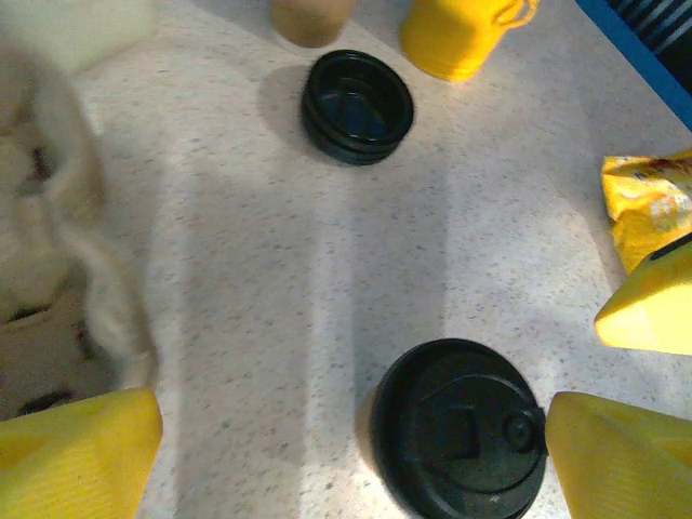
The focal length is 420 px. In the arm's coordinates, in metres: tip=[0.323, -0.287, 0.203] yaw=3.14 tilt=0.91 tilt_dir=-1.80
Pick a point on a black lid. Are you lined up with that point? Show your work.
Black lid: pixel (357, 105)
Spot straight below the gripper: (270, 428)
Error right in the image ~ 0.049 m
Error up in the image ~ 0.243 m
Image right, in the arm's axes = (cos(yaw), sin(yaw)) = (cos(3.14), sin(3.14)) = (-1.000, 0.002)
Image up, in the arm's axes = (-sin(yaw), cos(yaw)) = (-0.002, -1.000)
Move = error right * image right + error up * image up = 0.049 * (-1.000, 0.002) + 0.243 * (-0.002, -1.000) = (-0.049, -0.243) m
Goal = tip + move = (0.323, -0.287) + (-0.049, -0.243) = (0.274, -0.530) m
Length of the move = sqrt((-0.049)**2 + (-0.243)**2) = 0.248 m
Lined up (within 0.02 m)? 0.248 >= 0.02, so no
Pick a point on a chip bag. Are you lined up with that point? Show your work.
Chip bag: pixel (647, 189)
Spot straight below the gripper: (270, 428)
Error right in the image ~ 0.297 m
Error up in the image ~ 0.189 m
Image right, in the arm's axes = (cos(yaw), sin(yaw)) = (cos(3.14), sin(3.14)) = (-1.000, 0.002)
Image up, in the arm's axes = (-sin(yaw), cos(yaw)) = (-0.002, -1.000)
Move = error right * image right + error up * image up = 0.297 * (-1.000, 0.002) + 0.189 * (-0.002, -1.000) = (-0.297, -0.188) m
Goal = tip + move = (0.323, -0.287) + (-0.297, -0.188) = (0.026, -0.475) m
Length of the move = sqrt((-0.297)**2 + (-0.188)**2) = 0.352 m
Lined up (within 0.02 m)? 0.352 >= 0.02, so no
